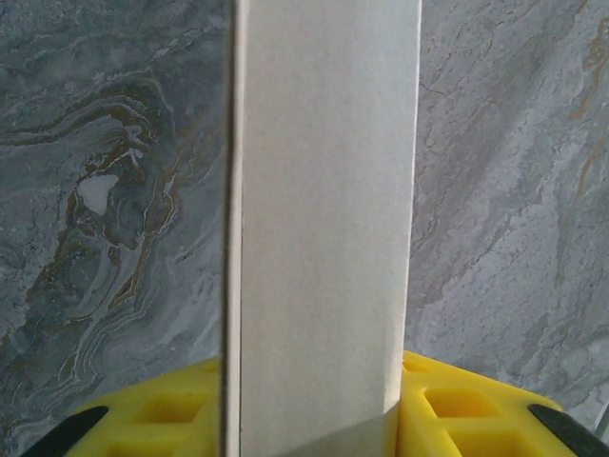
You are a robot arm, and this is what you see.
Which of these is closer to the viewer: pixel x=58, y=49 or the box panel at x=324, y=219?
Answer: The box panel at x=324, y=219.
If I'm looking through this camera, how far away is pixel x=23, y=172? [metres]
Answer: Looks like 0.189 m.
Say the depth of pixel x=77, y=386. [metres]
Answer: Estimated at 0.196 m.
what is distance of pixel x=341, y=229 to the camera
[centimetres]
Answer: Around 6.5 cm.
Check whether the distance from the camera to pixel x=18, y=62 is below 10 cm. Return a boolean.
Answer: False
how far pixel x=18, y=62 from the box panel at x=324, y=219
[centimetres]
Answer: Approximately 20.8 cm.
